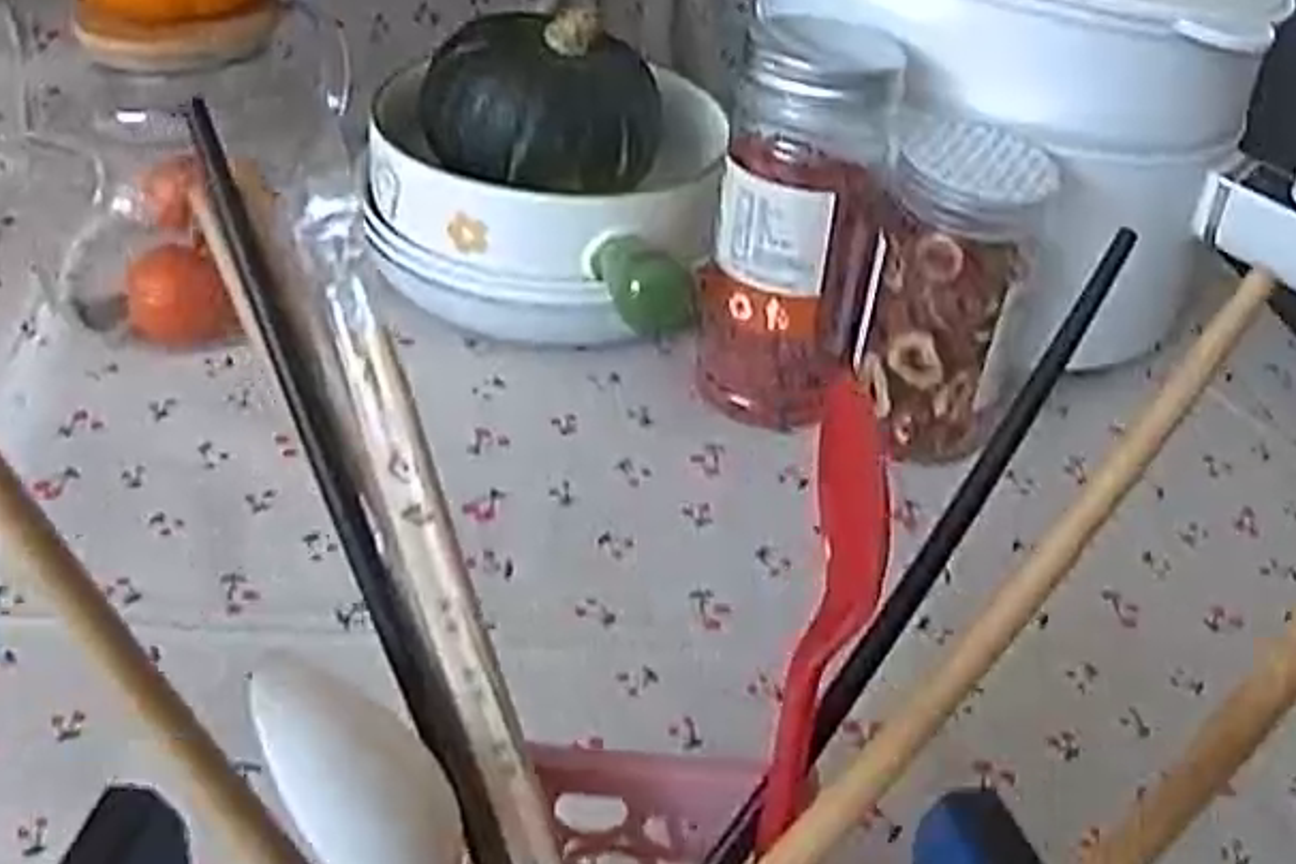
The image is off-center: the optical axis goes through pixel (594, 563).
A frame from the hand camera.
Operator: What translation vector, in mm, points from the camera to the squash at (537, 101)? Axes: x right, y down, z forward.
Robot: (-3, -145, 492)
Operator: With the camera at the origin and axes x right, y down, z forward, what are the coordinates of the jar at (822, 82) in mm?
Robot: (91, -130, 413)
